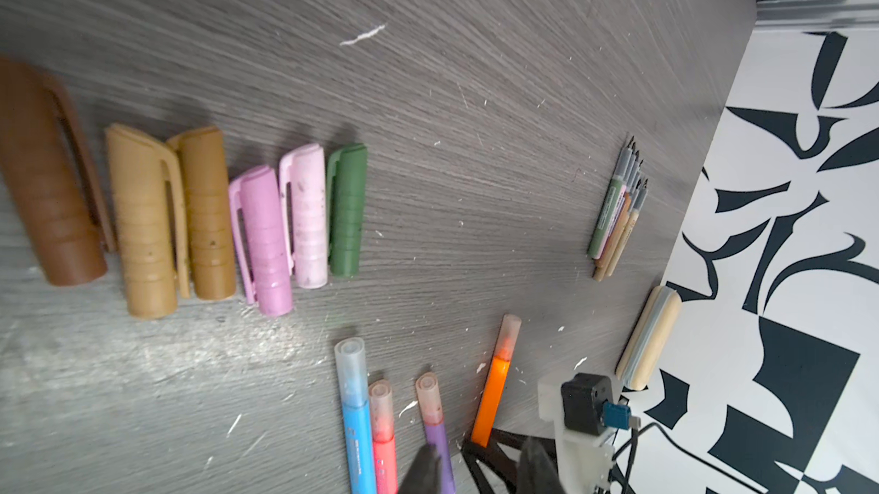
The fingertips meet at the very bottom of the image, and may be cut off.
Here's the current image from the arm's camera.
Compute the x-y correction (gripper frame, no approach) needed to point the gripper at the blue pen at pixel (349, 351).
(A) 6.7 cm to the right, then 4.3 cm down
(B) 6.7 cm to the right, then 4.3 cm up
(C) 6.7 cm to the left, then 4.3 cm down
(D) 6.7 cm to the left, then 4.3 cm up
(C) 6.7 cm to the left, then 4.3 cm down
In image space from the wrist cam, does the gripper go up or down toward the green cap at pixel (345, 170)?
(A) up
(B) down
(A) up
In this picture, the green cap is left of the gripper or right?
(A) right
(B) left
(B) left
